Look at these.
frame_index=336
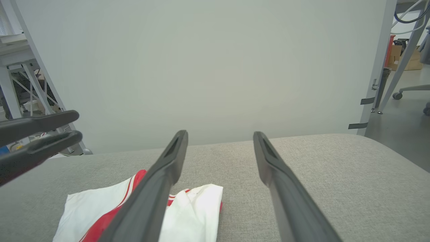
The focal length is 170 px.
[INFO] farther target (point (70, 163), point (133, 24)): point (133, 24)
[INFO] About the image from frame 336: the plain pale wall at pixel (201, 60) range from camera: 510 millimetres
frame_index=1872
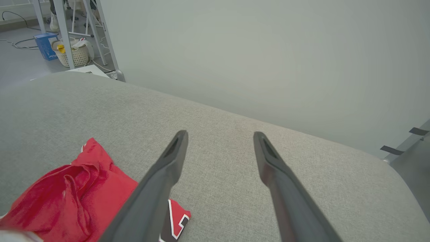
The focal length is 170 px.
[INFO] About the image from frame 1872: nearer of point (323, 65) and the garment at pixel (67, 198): the garment at pixel (67, 198)
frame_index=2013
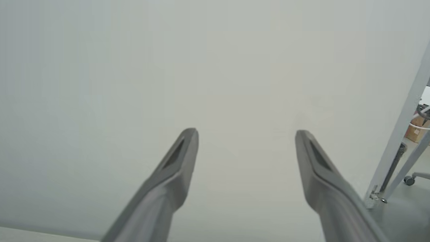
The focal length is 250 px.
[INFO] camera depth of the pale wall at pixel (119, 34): 360 millimetres
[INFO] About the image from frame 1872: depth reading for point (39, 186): 182 millimetres
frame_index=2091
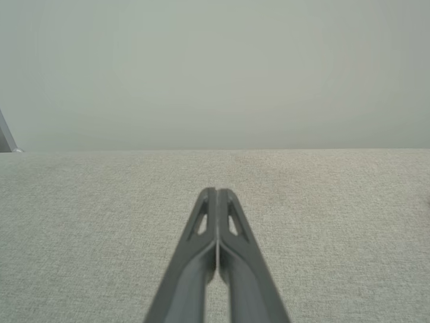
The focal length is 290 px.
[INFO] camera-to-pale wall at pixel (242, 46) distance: 550 millimetres
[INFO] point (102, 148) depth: 724 millimetres
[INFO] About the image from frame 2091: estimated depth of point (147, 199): 327 millimetres
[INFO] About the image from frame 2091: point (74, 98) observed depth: 671 millimetres
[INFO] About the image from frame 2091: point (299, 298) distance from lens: 217 millimetres
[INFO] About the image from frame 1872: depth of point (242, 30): 455 millimetres
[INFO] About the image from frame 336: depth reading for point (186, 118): 600 millimetres
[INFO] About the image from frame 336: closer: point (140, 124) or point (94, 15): point (94, 15)
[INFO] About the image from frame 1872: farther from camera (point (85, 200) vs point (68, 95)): point (68, 95)
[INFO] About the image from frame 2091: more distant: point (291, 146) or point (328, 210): point (291, 146)
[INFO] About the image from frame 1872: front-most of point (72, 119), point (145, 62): point (72, 119)
